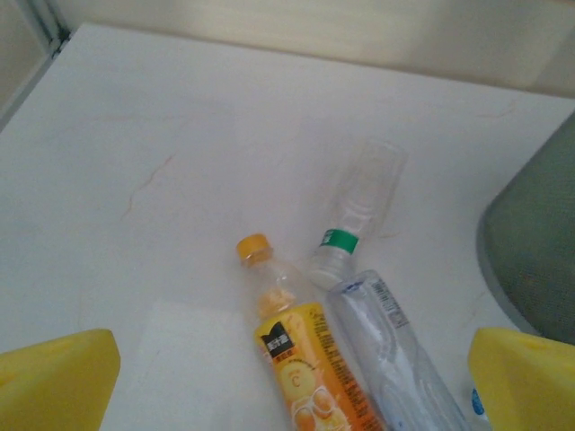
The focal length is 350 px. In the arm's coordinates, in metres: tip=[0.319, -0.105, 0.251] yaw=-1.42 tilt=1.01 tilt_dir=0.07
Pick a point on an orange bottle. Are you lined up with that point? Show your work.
Orange bottle: at (292, 355)
Going straight down, the gripper lands at: (262, 404)
Gap right in the image: about 0.019 m
Gap up in the image: about 0.030 m
Image right, in the arm's axes = (cos(yaw), sin(yaw)) = (cos(-1.42), sin(-1.42)) = (0.150, -0.989)
Image up, in the arm's axes = (-sin(yaw), cos(yaw)) = (0.989, 0.150)
Move = gap right * image right + gap up * image up = 0.019 * (0.150, -0.989) + 0.030 * (0.989, 0.150) = (0.033, -0.014) m
Target = tip + move = (0.319, -0.105) + (0.033, -0.014) = (0.352, -0.119) m
Length of the move = sqrt(0.033^2 + (-0.014)^2) = 0.036 m
Lined up (within 0.02 m)? 0.036 >= 0.02, so no
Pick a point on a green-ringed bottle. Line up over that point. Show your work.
Green-ringed bottle: at (355, 211)
Going straight down, the gripper lands at: (262, 404)
Gap right in the image: about 0.081 m
Gap up in the image: about 0.162 m
Image right, in the arm's axes = (cos(yaw), sin(yaw)) = (cos(-1.42), sin(-1.42)) = (0.150, -0.989)
Image up, in the arm's axes = (-sin(yaw), cos(yaw)) = (0.989, 0.150)
Move = gap right * image right + gap up * image up = 0.081 * (0.150, -0.989) + 0.162 * (0.989, 0.150) = (0.172, -0.056) m
Target = tip + move = (0.319, -0.105) + (0.172, -0.056) = (0.491, -0.161) m
Length of the move = sqrt(0.172^2 + (-0.056)^2) = 0.181 m
Lined up to begin with (within 0.02 m)? 0.181 >= 0.02, so no
